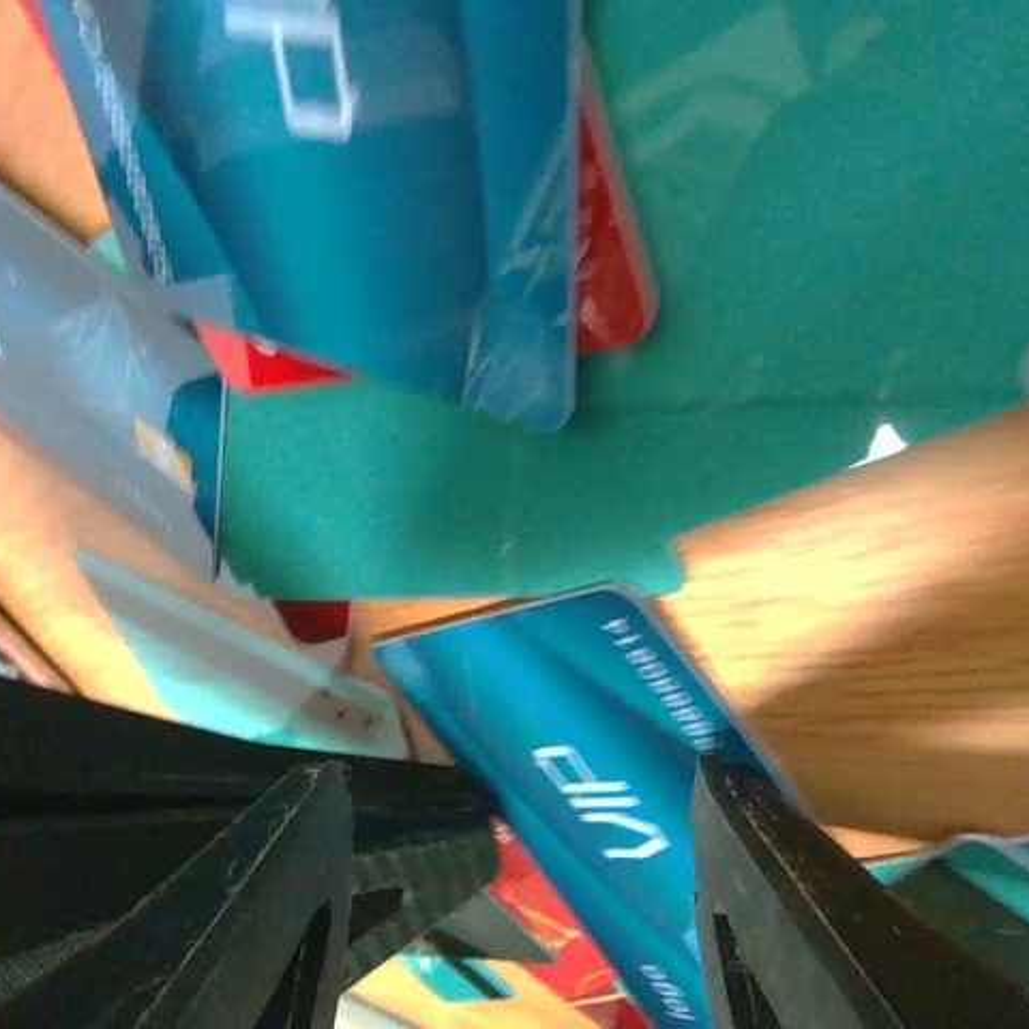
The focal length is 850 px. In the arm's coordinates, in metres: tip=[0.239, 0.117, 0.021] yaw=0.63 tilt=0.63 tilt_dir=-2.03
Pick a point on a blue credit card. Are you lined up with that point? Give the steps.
Blue credit card: at (339, 181)
Spot straight below the gripper: (578, 727)
Offset right in the picture ~ -0.021 m
Offset up in the picture ~ 0.064 m
Picture right, in the arm's axes = (cos(yaw), sin(yaw)) = (cos(0.63), sin(0.63)) = (0.808, 0.589)
Picture up, in the arm's axes = (-sin(yaw), cos(yaw)) = (-0.589, 0.808)
Move = offset right * picture right + offset up * picture up = -0.021 * (0.808, 0.589) + 0.064 * (-0.589, 0.808) = (-0.055, 0.039) m
Goal = tip + move = (0.239, 0.117) + (-0.055, 0.039) = (0.184, 0.156) m
Distance to move = sqrt((-0.055)**2 + 0.039**2) = 0.067 m
Lined up (within 0.02 m)? 0.067 >= 0.02, so no
